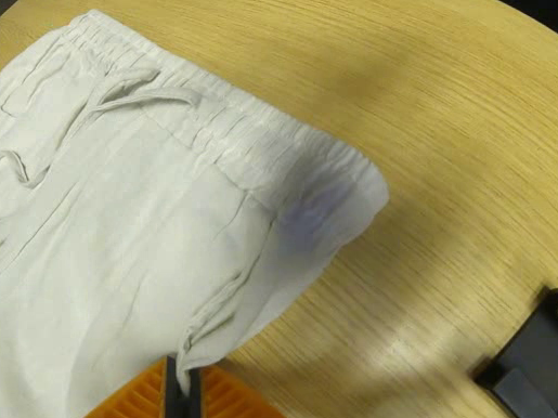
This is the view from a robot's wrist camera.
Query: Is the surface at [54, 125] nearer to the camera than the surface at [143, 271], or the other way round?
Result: The surface at [143, 271]
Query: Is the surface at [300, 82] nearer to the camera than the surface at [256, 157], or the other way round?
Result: The surface at [256, 157]
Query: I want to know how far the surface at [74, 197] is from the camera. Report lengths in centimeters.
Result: 16.6 centimetres
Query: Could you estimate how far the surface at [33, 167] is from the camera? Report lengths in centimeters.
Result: 18.7 centimetres
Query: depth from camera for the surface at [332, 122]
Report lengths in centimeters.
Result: 17.0 centimetres
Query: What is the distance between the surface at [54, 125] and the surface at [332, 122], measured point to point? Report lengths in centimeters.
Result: 18.0 centimetres
